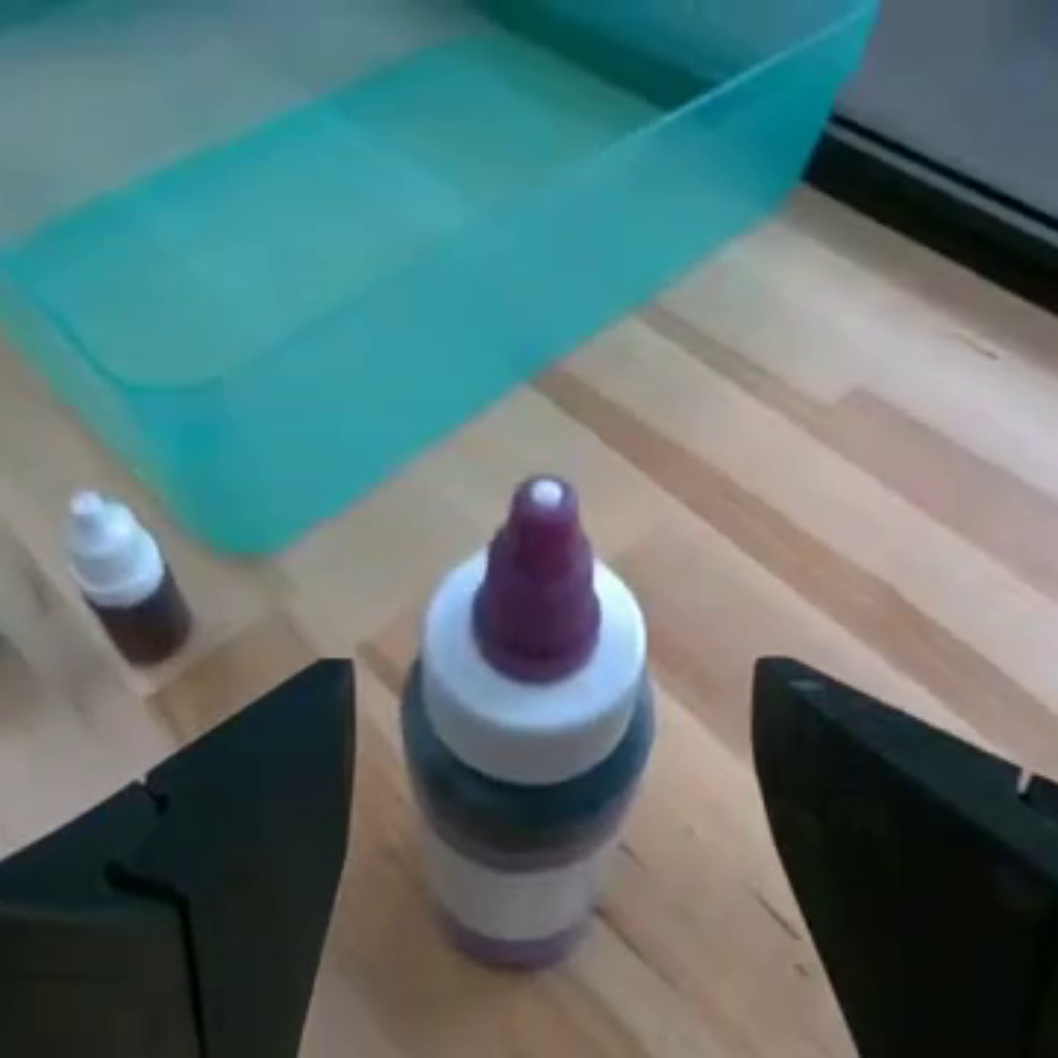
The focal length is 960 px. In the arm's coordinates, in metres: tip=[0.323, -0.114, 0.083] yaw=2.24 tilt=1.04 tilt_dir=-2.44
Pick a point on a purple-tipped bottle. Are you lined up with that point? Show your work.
Purple-tipped bottle: at (533, 736)
Spot straight below the gripper: (566, 693)
Offset right in the picture ≈ -0.005 m
Offset up in the picture ≈ -0.004 m
Picture right, in the arm's axes = (cos(yaw), sin(yaw)) = (cos(2.24), sin(2.24)) = (-0.620, 0.784)
Picture up, in the arm's axes = (-sin(yaw), cos(yaw)) = (-0.784, -0.620)
Move = offset right * picture right + offset up * picture up = -0.005 * (-0.620, 0.784) + (-0.004) * (-0.784, -0.620) = (0.006, -0.001) m
New position = tip + move = (0.323, -0.114) + (0.006, -0.001) = (0.329, -0.115) m
Distance to move = sqrt(0.006^2 + (-0.001)^2) = 0.006 m
Lined up (within 0.02 m)? 0.006 < 0.02, so yes
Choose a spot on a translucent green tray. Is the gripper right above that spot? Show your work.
Translucent green tray: at (371, 236)
Spot straight below the gripper: (566, 693)
Offset right in the picture ≈ -0.052 m
Offset up in the picture ≈ 0.223 m
Picture right, in the arm's axes = (cos(yaw), sin(yaw)) = (cos(2.24), sin(2.24)) = (-0.620, 0.784)
Picture up, in the arm's axes = (-sin(yaw), cos(yaw)) = (-0.784, -0.620)
Move = offset right * picture right + offset up * picture up = -0.052 * (-0.620, 0.784) + 0.223 * (-0.784, -0.620) = (-0.143, -0.179) m
New position = tip + move = (0.323, -0.114) + (-0.143, -0.179) = (0.180, -0.293) m
Distance to move = sqrt((-0.143)^2 + (-0.179)^2) = 0.229 m
Lined up (within 0.02 m)? 0.229 >= 0.02, so no
